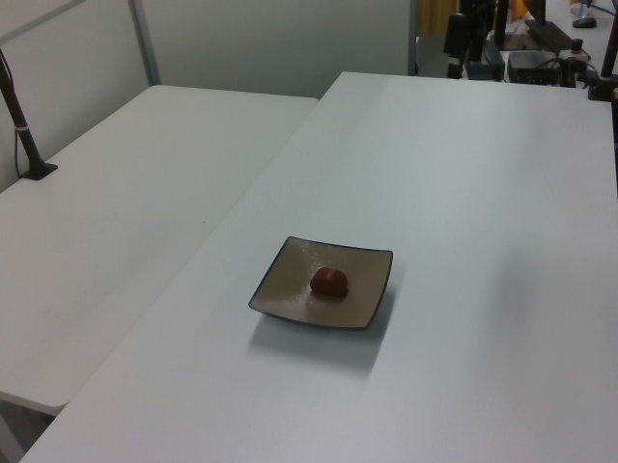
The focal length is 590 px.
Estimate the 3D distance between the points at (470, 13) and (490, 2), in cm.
3.1
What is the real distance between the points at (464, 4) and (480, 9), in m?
0.039
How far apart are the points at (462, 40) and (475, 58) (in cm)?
12.9
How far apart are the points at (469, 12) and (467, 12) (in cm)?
0.3
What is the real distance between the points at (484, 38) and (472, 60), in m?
0.042
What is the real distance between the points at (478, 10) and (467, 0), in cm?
3.3
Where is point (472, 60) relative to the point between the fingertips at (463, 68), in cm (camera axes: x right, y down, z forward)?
2.3, -2.3, 2.9
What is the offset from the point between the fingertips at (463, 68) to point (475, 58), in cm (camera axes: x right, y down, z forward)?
2.6, -2.5, 2.5
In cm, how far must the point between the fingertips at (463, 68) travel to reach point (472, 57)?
4.4
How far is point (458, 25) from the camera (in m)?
0.879
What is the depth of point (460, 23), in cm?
87.6
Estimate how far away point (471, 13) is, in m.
0.890
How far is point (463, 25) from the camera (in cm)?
87.5
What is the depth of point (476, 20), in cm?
90.8
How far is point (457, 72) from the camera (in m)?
0.935
